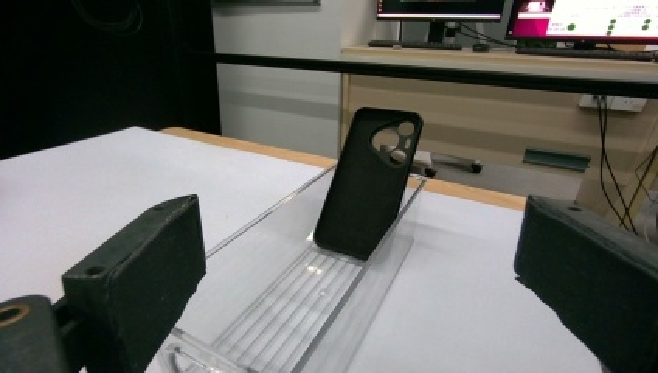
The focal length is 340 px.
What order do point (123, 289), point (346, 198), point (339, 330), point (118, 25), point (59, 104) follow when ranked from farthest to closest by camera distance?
point (118, 25)
point (59, 104)
point (346, 198)
point (339, 330)
point (123, 289)

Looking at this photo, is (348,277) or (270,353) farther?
(348,277)

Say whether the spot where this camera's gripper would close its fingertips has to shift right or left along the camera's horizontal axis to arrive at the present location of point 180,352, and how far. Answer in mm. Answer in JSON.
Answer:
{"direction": "left", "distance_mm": 85}

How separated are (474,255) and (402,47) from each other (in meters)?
1.446

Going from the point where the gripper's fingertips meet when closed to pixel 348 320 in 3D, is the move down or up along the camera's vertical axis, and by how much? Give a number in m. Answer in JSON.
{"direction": "down", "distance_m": 0.072}

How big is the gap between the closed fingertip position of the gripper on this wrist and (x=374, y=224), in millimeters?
228

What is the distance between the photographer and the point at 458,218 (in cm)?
41.0

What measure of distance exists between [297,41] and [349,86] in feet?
1.055

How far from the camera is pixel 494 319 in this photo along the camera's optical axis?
26.6 centimetres

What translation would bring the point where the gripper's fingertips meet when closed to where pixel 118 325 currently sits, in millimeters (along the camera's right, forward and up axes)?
(-46, -53, -18)

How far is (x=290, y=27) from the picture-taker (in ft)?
5.100

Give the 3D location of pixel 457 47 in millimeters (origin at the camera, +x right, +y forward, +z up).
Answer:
(579, 1509, 622)

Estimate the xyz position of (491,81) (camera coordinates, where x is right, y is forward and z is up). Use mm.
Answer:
(497, 1023, 317)

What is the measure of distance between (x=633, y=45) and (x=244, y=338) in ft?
5.951

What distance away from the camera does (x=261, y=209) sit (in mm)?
423

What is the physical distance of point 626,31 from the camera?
130.4 centimetres

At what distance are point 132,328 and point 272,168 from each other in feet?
1.594

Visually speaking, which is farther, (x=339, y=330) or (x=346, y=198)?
(x=346, y=198)

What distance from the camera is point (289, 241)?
31.3 centimetres

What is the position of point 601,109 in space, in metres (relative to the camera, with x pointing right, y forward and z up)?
(0.936, 1.146, 0.261)

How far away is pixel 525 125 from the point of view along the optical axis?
1.305m

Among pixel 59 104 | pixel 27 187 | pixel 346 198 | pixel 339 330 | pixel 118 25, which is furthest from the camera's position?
pixel 118 25

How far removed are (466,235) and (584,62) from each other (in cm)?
114.0

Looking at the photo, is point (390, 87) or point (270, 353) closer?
point (270, 353)

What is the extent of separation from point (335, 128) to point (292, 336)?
4.884ft

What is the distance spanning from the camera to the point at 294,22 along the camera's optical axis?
153.9 cm

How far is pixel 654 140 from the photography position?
44.57 inches
